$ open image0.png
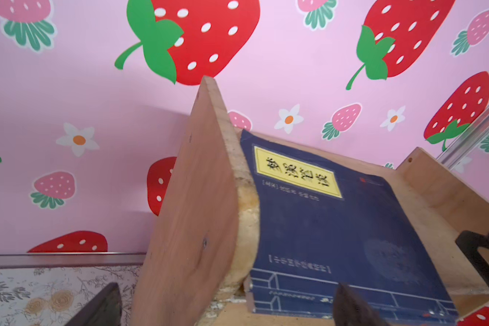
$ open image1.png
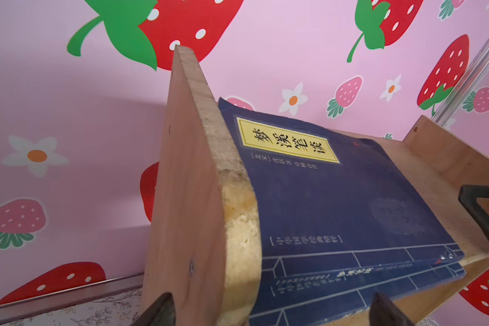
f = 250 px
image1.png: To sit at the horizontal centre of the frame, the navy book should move left.
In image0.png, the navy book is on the right.
